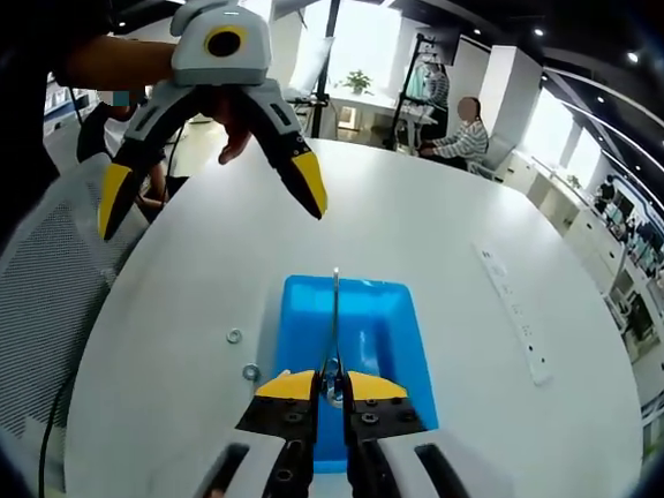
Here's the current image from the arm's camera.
Q: Please identify which of the spot at (485, 105) and the spot at (212, 72) is nearest the camera. Tell me briefly.
A: The spot at (212, 72), by the look of it.
Q: The spot at (190, 259) closer than 0.57 m to the lens? Write 1 for yes and 0 for no.
A: 1
Q: Please identify which of the spot at (512, 213) and the spot at (323, 412) is nearest the camera. Tell me briefly.
A: Should be the spot at (323, 412).
Q: From this vantage point, how far off is the spot at (284, 263)? Tell me briefly.
A: Around 0.306 m.
Q: how far away is the spot at (190, 259) from the spot at (512, 213)
Tell me briefly.
A: 0.813 m
Q: Say the depth of the spot at (385, 264). Tell me briefly.
A: 0.335 m from the camera.
